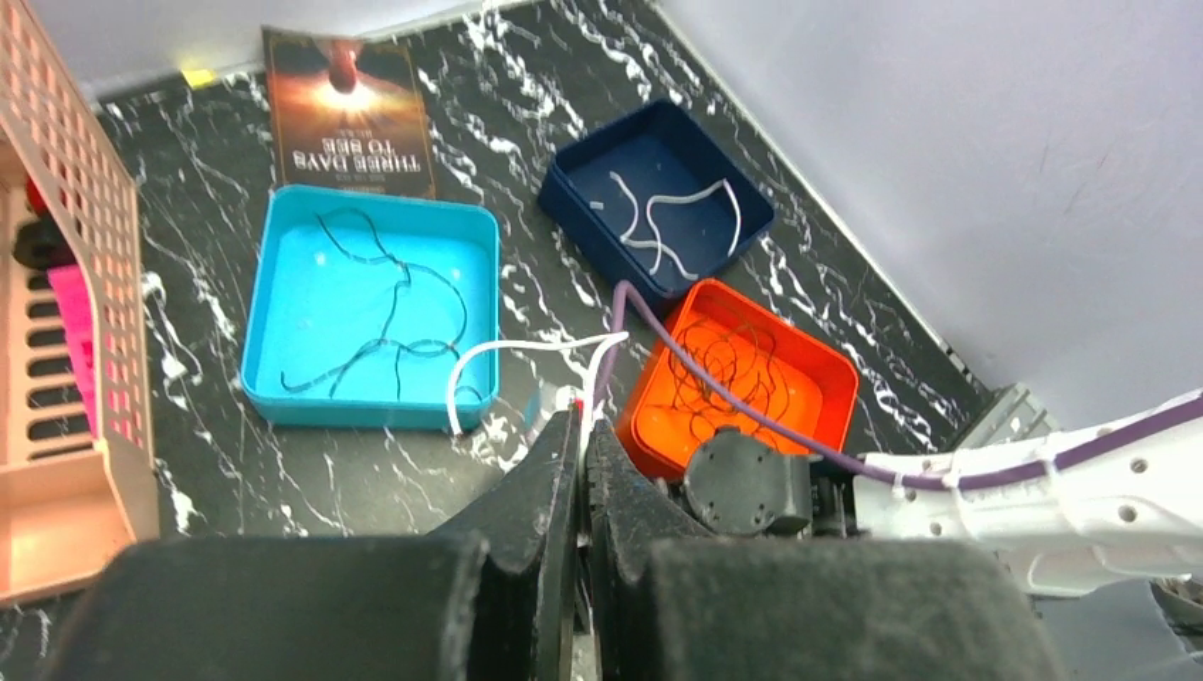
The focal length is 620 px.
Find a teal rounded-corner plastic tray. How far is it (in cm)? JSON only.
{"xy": [352, 301], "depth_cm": 52.8}
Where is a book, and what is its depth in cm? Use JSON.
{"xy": [348, 107], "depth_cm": 59.4}
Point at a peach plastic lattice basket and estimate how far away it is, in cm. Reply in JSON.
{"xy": [77, 475], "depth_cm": 37.8}
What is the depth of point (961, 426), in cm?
67.8
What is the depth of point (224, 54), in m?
0.58
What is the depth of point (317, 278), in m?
0.53
